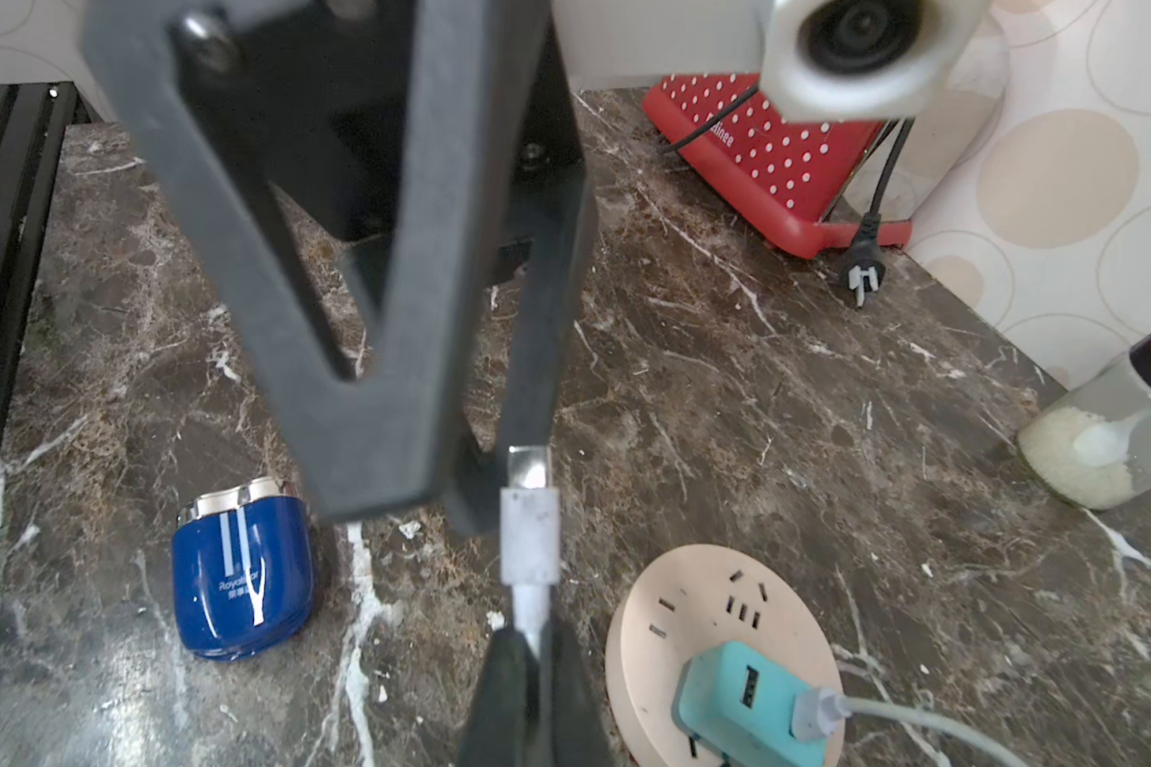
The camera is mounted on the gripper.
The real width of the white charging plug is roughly 0.4 in.
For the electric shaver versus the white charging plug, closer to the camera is the white charging plug.
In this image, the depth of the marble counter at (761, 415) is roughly 14.4 in.
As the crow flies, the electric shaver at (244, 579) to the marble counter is 12.5 in.
